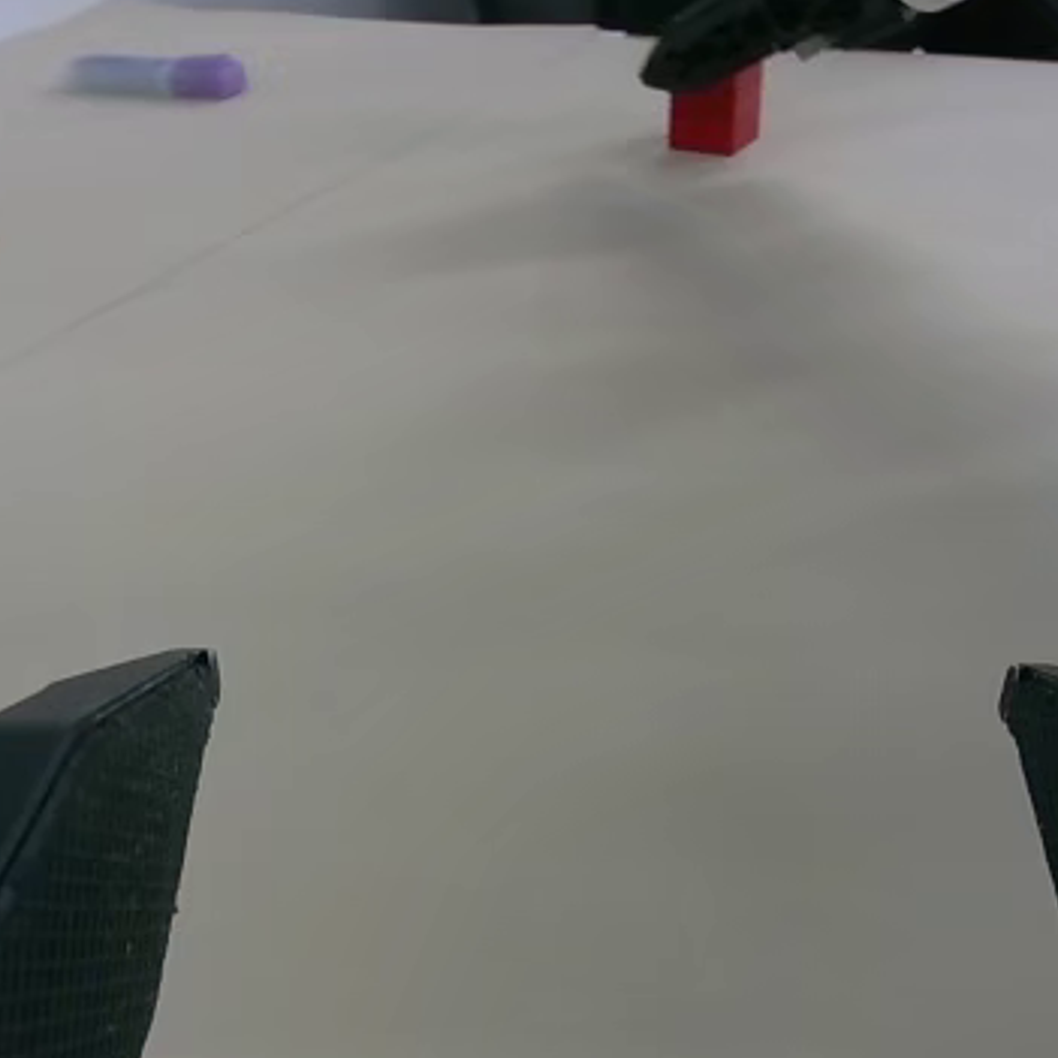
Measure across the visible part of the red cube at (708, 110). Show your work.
True size ≈ 4.1 cm
Opposite edges: (670, 110), (761, 110)
Size in pixels = 761 − 670 = 91 px
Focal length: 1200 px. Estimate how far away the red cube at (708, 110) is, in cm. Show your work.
Depth = focal length × true size / size in pixels = 1200 × 4.1 / 91 = 54.1 cm
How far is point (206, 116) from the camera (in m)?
0.686
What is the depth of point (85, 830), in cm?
7.3
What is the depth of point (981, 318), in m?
0.384
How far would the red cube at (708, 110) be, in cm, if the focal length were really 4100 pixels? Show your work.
Depth = focal length × true size / size in pixels = 4100 × 4.1 / 91 = 184.7 cm
